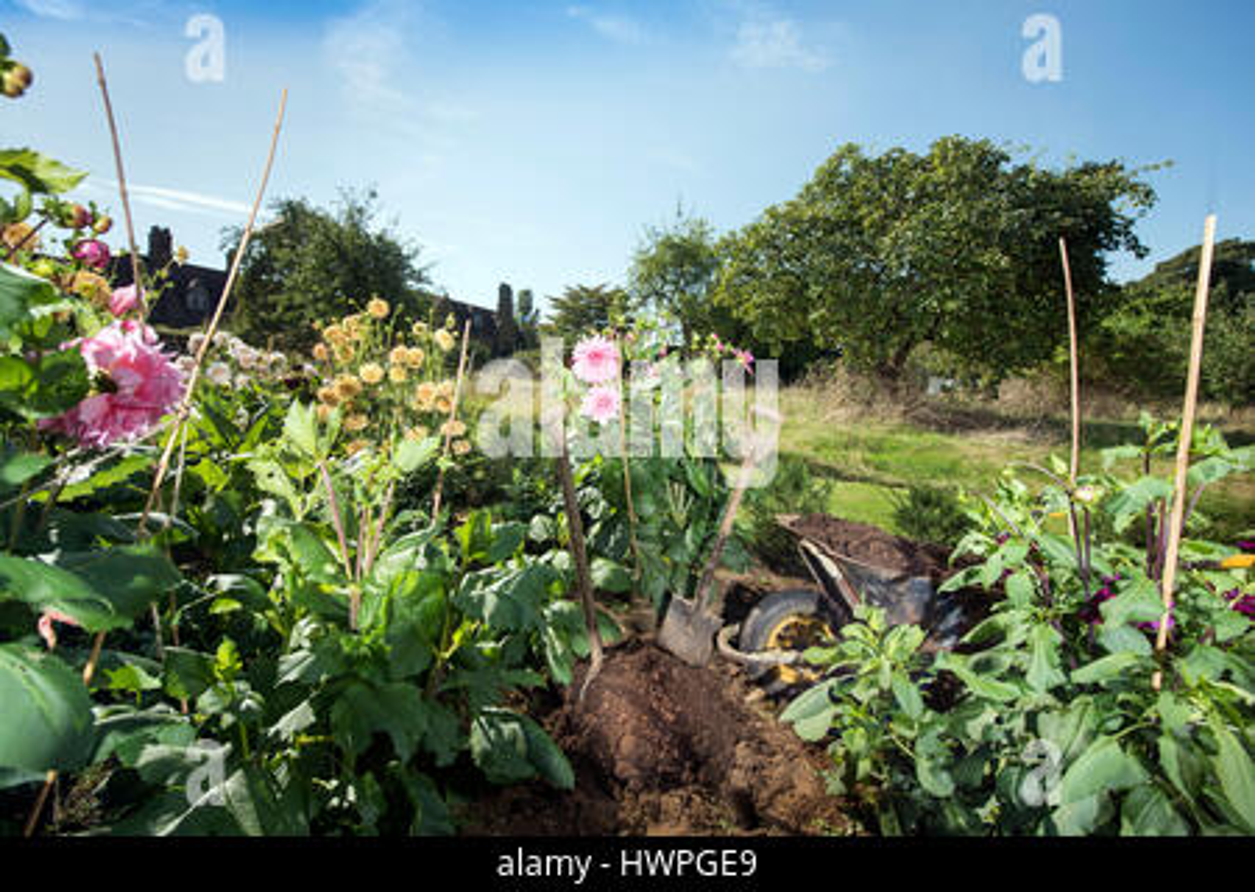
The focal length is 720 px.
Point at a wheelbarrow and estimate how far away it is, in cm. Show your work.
Pixel: (832, 611)
Opposite edges: (718, 636), (955, 597)
Size in pixels = √((955 - 718)² + (636 - 597)²) = 240 px
Physical size ≈ 89.1 cm
Distance from the camera = focal length × physical size / size in pixels = 720 × 89.1 / 240 = 267.3 cm
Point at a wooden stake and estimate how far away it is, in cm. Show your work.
Pixel: (1186, 439)
Opposite edges: (1158, 684), (1214, 216)
Size in pixels = √((1214 - 1158)² + (684 - 216)²) = 471 px
Physical size ≈ 97.8 cm
Distance from the camera = focal length × physical size / size in pixels = 720 × 97.8 / 471 = 149.5 cm
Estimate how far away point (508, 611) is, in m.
1.662
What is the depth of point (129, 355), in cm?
139.2
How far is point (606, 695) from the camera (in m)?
2.382
